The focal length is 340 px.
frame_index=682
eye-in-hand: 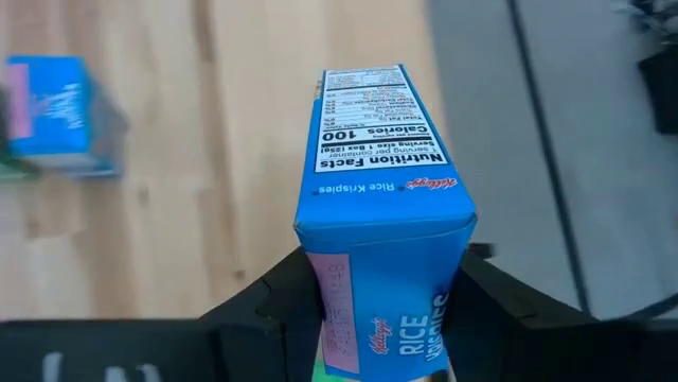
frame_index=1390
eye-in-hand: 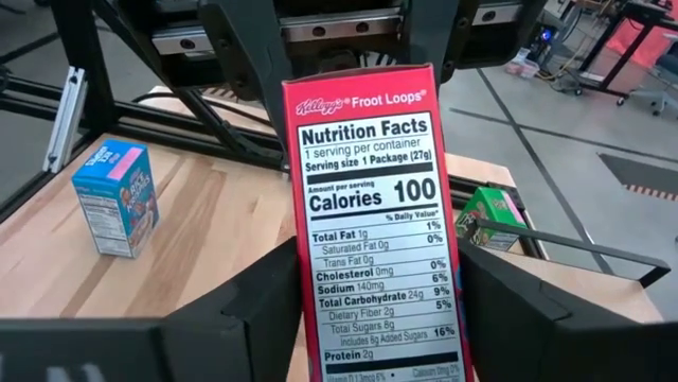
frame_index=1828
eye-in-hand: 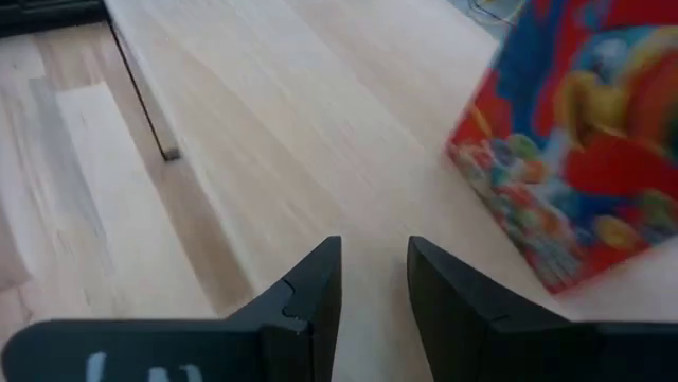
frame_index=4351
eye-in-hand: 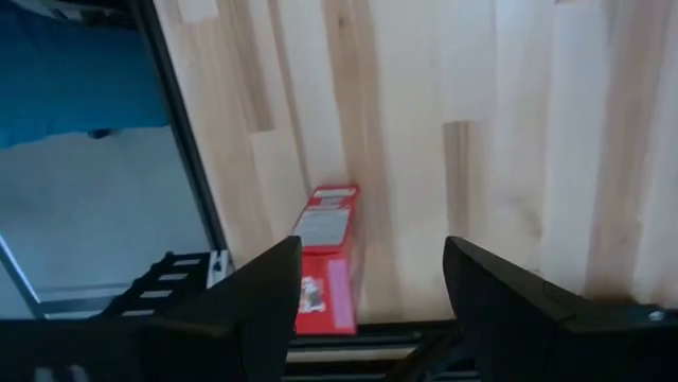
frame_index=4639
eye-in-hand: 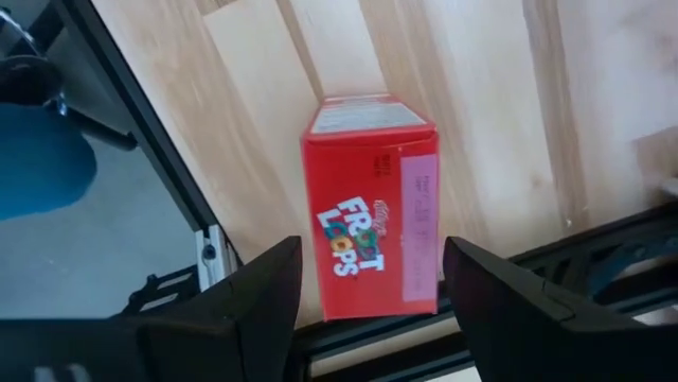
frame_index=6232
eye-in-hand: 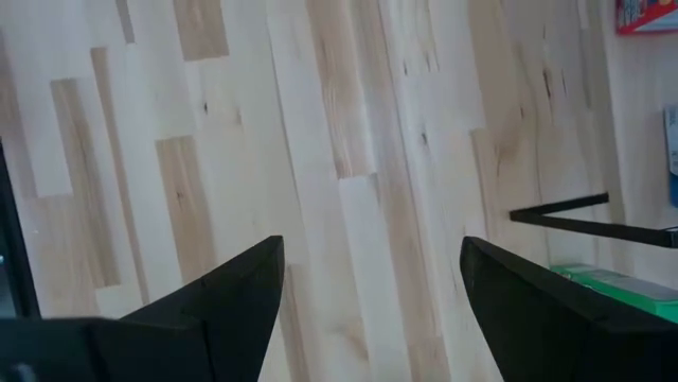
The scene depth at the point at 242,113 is thirty-six centimetres.
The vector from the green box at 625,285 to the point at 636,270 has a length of thirteen centimetres.
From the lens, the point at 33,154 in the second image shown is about fifty centimetres away.
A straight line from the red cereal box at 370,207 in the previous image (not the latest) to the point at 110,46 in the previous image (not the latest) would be twenty centimetres long.
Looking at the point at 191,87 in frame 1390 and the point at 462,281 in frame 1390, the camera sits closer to the point at 462,281 in frame 1390.
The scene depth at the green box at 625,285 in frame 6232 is thirty-two centimetres.
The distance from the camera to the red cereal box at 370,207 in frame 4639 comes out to eleven centimetres.
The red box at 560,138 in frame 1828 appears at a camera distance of eleven centimetres.
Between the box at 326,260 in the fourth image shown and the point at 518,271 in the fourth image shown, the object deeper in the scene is the box at 326,260 in the fourth image shown.
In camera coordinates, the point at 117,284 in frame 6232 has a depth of thirty-five centimetres.
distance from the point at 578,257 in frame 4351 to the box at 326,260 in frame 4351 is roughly twenty-seven centimetres
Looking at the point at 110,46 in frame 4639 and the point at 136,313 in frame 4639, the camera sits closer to the point at 110,46 in frame 4639.
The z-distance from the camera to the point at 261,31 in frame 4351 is twenty-nine centimetres.
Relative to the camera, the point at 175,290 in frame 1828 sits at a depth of twenty-four centimetres.
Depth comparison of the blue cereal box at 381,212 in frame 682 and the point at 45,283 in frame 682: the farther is the point at 45,283 in frame 682.
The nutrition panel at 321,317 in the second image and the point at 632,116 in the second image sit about four hundred ninety-two centimetres from each other.
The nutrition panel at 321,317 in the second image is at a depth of nine centimetres.
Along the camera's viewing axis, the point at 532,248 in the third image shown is thirteen centimetres out.
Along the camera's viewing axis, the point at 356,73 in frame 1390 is nine centimetres out.
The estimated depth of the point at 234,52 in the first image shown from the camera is twenty-six centimetres.
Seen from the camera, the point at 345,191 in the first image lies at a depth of eight centimetres.
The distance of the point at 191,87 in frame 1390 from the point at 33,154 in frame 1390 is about fifty centimetres.
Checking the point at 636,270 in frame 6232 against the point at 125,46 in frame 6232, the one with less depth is the point at 125,46 in frame 6232.
